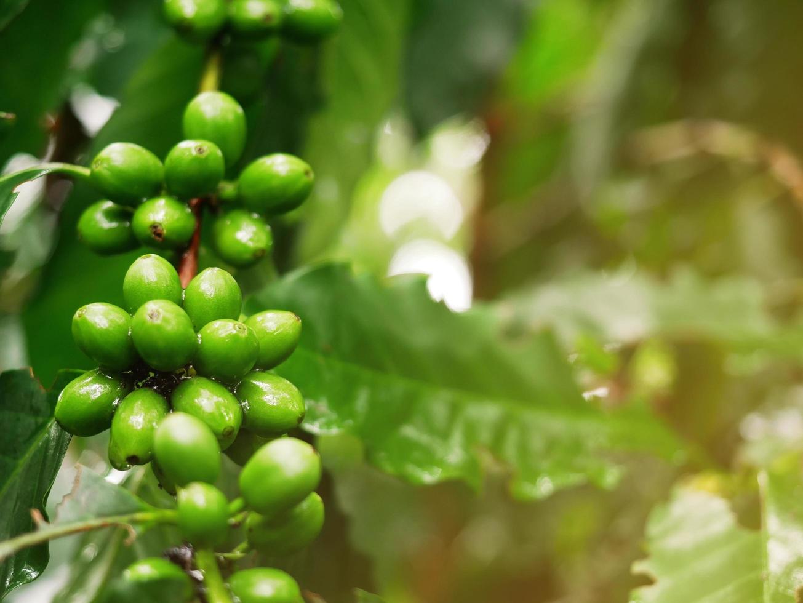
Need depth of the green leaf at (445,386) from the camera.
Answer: Estimated at 235 millimeters.
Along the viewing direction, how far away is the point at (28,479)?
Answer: 180 millimeters.
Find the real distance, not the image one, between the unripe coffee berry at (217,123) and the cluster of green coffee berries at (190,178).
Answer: roughly 15 millimeters
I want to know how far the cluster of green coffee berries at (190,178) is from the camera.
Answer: 184 millimeters.
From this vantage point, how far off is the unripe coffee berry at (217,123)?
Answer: 192 millimeters.
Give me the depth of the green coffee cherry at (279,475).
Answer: Around 148 millimeters.
